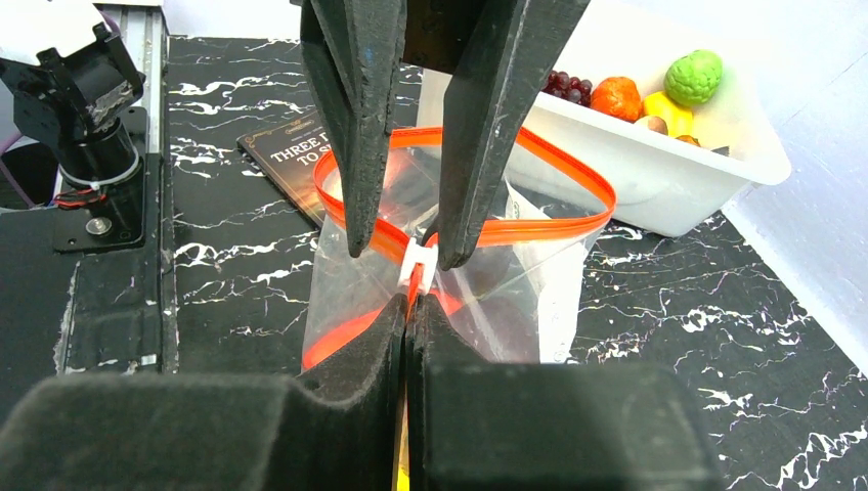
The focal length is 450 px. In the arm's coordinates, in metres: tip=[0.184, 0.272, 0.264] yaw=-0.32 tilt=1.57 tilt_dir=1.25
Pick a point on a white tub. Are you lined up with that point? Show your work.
White tub: at (674, 179)
Where the gripper would land if lowered vertically: (409, 301)
Offset right in the image ≈ 0.315 m
Offset up in the image ≈ 0.285 m
Image right, in the arm's axes = (cos(yaw), sin(yaw)) = (cos(-0.32), sin(-0.32)) = (0.949, -0.315)
Image up, in the arm's axes = (-sin(yaw), cos(yaw)) = (0.315, 0.949)
Move = offset right * image right + offset up * image up = 0.315 * (0.949, -0.315) + 0.285 * (0.315, 0.949) = (0.389, 0.171) m
Target = tip + move = (0.184, 0.272) + (0.389, 0.171) = (0.573, 0.443) m
Length of the move = sqrt(0.389^2 + 0.171^2) = 0.425 m
Lined up (within 0.02 m)? 0.425 >= 0.02, so no
